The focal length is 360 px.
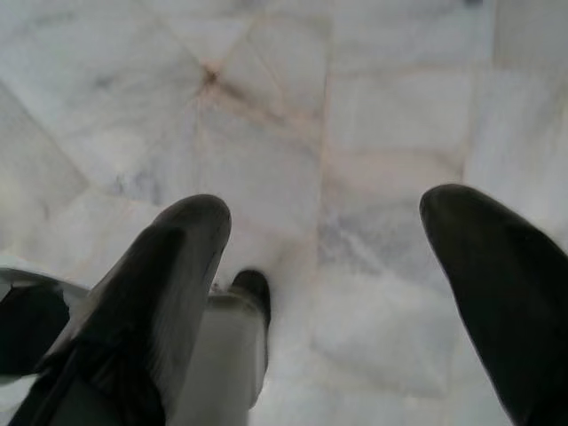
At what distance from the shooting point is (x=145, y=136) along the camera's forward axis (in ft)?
2.247

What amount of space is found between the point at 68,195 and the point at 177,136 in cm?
24.8

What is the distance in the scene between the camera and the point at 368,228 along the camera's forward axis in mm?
634

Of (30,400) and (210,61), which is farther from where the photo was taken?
(210,61)

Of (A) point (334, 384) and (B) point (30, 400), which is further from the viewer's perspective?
(A) point (334, 384)

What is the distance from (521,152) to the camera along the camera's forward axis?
24.24 inches

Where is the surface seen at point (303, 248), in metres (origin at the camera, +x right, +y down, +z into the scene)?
(0.035, 0.068, 0.642)

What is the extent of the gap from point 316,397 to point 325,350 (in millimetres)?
84

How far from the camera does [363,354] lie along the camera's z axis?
624mm

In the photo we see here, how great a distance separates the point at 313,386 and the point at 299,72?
56.9 cm

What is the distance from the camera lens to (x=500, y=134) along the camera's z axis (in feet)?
2.036

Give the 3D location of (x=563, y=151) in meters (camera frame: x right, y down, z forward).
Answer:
(0.480, -0.103, 0.609)

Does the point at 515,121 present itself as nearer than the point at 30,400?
No

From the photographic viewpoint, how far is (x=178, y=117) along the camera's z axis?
679 millimetres

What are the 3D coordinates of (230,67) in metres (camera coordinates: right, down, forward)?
(-0.101, -0.272, 0.675)

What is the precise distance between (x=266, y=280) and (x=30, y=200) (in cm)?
49.8

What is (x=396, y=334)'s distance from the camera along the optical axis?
0.620 m

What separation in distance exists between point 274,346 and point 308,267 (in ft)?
0.502

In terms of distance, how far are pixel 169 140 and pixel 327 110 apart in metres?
0.301

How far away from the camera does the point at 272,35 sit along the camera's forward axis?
672mm

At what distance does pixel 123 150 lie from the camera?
689 mm
